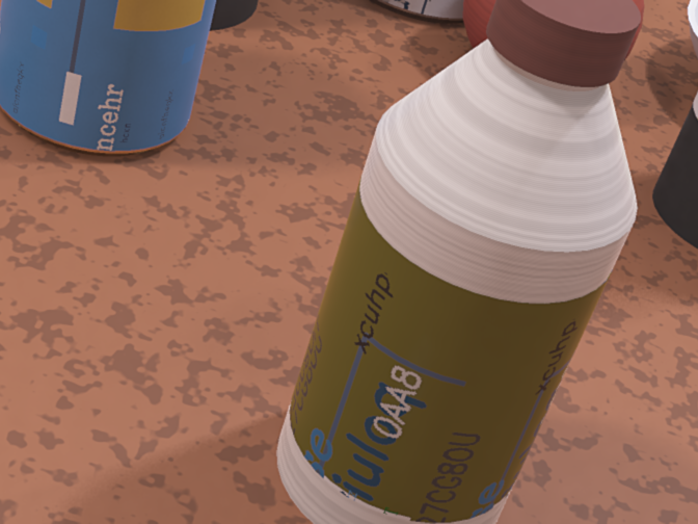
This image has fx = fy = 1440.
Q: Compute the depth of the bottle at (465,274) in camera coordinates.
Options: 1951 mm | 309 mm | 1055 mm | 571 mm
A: 309 mm
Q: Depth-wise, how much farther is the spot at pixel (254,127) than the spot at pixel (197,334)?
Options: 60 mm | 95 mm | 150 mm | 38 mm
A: 95 mm
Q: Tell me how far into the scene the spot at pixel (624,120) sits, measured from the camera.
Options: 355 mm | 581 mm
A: 581 mm
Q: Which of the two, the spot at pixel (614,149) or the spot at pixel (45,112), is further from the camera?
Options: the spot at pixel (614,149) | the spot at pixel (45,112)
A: the spot at pixel (45,112)
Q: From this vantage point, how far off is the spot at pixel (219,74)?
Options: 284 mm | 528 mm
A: 528 mm
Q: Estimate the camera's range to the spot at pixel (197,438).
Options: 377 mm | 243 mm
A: 377 mm
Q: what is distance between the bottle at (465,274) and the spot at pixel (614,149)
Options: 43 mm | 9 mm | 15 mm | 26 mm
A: 43 mm
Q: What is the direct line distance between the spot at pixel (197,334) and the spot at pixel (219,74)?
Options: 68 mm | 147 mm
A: 147 mm
